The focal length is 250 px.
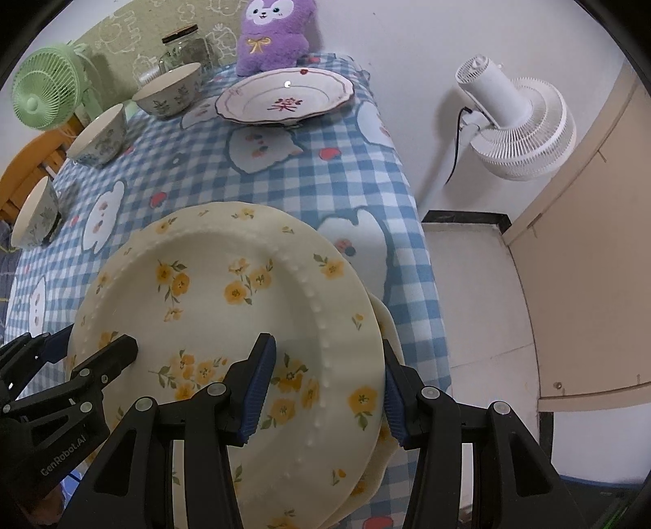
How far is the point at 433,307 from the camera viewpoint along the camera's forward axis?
6.87 inches

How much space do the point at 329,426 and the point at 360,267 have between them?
4.86 inches

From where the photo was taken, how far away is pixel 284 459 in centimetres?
8.4

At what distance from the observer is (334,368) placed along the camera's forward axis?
96 mm

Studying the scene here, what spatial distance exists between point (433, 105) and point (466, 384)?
37.97 inches

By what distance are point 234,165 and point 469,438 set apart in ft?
0.934

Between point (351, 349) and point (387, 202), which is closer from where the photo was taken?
point (351, 349)

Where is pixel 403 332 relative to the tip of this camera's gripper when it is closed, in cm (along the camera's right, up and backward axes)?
(5.5, -0.1, -3.9)

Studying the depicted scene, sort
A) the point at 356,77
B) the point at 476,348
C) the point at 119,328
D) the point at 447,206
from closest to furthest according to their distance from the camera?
the point at 119,328 → the point at 356,77 → the point at 476,348 → the point at 447,206

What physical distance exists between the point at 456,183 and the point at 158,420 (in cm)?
102.0

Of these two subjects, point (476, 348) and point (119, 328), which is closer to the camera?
point (119, 328)

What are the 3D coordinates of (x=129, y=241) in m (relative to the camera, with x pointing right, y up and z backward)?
(-0.141, 0.027, -0.140)

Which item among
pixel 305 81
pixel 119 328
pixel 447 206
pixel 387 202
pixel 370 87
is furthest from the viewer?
pixel 447 206

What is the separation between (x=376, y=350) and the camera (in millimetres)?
98

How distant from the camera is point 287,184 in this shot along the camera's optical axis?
220 millimetres

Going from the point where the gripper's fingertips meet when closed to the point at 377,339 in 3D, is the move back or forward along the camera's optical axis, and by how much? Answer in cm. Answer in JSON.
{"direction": "back", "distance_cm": 2.9}

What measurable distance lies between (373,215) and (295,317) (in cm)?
12.5

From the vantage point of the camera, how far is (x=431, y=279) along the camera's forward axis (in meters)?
0.184

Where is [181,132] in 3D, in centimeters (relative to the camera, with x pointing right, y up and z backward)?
(-20.4, 21.1, -27.2)

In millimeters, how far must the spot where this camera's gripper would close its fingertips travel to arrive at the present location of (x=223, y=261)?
79

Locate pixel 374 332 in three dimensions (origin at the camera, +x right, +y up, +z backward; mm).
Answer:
(21, -22, -102)

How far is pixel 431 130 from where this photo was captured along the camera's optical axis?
58.3 centimetres

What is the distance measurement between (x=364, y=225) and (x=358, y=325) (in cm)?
11.8

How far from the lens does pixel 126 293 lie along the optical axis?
0.432 ft

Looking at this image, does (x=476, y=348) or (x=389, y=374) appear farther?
(x=476, y=348)

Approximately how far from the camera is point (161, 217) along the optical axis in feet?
0.698

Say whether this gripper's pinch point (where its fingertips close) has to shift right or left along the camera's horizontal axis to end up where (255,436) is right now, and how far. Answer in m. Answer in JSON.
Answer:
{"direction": "left", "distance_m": 0.035}
